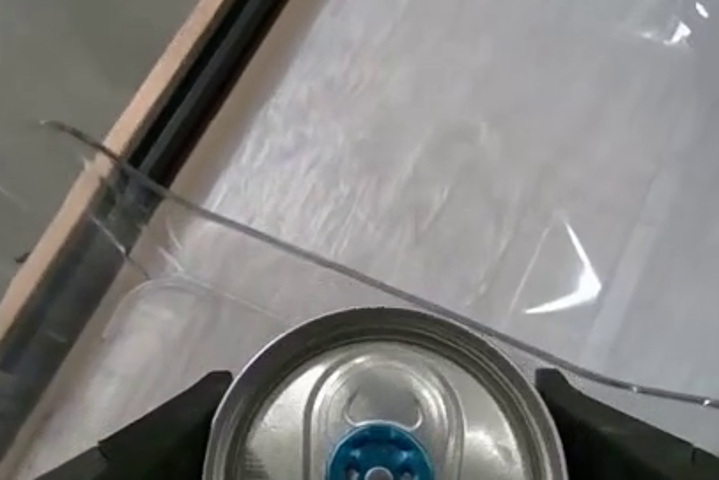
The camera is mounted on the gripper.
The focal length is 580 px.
<question>Depth to the can, please. In cm, please.</question>
<answer>8.1 cm</answer>
